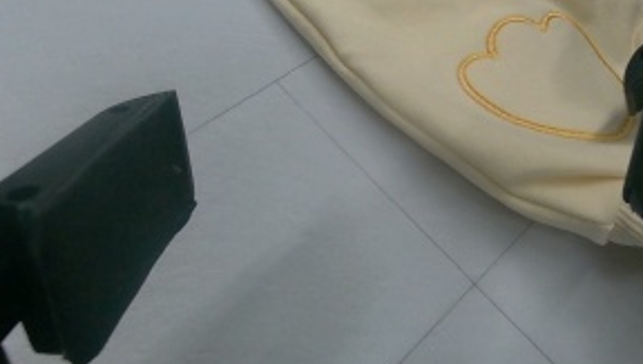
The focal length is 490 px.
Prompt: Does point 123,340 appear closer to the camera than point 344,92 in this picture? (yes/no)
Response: Yes

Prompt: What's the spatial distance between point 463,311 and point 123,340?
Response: About 3.5 inches

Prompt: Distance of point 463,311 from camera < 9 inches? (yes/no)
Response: Yes

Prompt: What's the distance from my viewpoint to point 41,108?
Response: About 6.3 inches

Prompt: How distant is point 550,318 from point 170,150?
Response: About 4.5 inches

